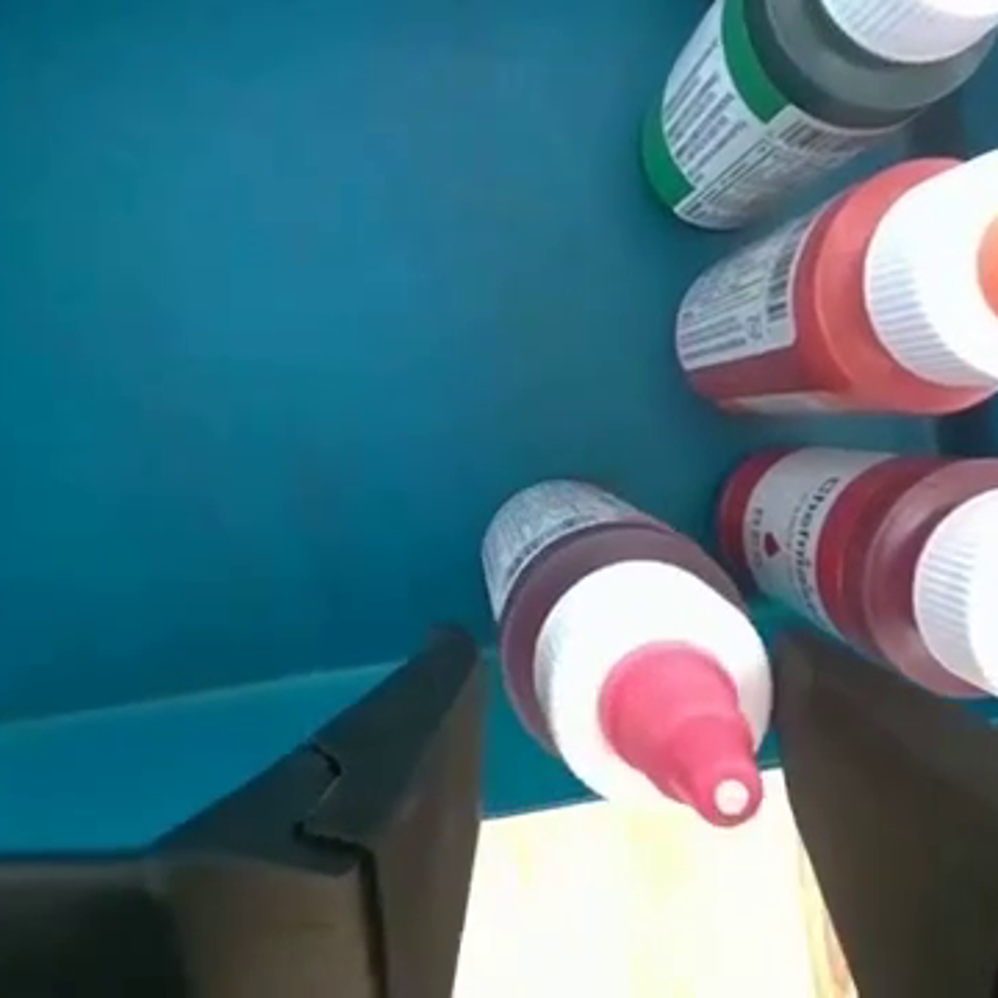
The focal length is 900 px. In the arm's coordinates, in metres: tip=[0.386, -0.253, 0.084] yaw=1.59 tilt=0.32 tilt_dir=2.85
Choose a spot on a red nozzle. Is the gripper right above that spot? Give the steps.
Red nozzle: at (672, 716)
Spot straight below the gripper: (631, 659)
Error right in the image ≈ 0.000 m
Error up in the image ≈ 0.000 m
Image right, in the arm's axes = (cos(yaw), sin(yaw)) = (cos(1.59), sin(1.59)) = (-0.019, 1.000)
Image up, in the arm's axes = (-sin(yaw), cos(yaw)) = (-1.000, -0.019)
Move = error right × image right + error up × image up = 0.000 × (-0.019, 1.000) + 0.000 × (-1.000, -0.019) = (0.000, 0.000) m
Goal = tip + move = (0.386, -0.253) + (0.000, 0.000) = (0.386, -0.253) m
Length of the move = √(0.000² + 0.000²) = 0.000 m
Lined up (within 0.02 m)? 0.000 < 0.02, so yes
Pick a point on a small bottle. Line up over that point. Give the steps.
Small bottle: at (630, 647)
Spot straight below the gripper: (631, 659)
Error right in the image ≈ -0.002 m
Error up in the image ≈ 0.004 m
Image right, in the arm's axes = (cos(yaw), sin(yaw)) = (cos(1.59), sin(1.59)) = (-0.019, 1.000)
Image up, in the arm's axes = (-sin(yaw), cos(yaw)) = (-1.000, -0.019)
Move = error right × image right + error up × image up = -0.002 × (-0.019, 1.000) + 0.004 × (-1.000, -0.019) = (-0.004, -0.002) m
Goal = tip + move = (0.386, -0.253) + (-0.004, -0.002) = (0.382, -0.255) m
Length of the move = √((-0.004)² + (-0.002)²) = 0.004 m
Already lined up (within 0.02 m)? 0.004 < 0.02, so yes
